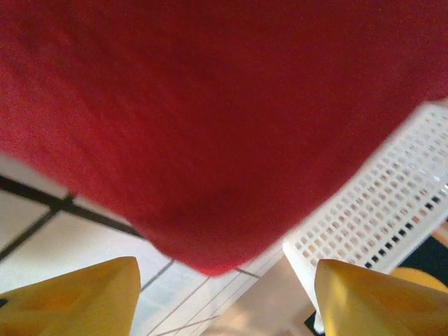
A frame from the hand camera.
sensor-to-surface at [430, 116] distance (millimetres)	356
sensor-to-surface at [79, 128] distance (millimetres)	66
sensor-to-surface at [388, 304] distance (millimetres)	72
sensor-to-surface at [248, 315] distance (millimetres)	577
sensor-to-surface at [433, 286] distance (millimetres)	529
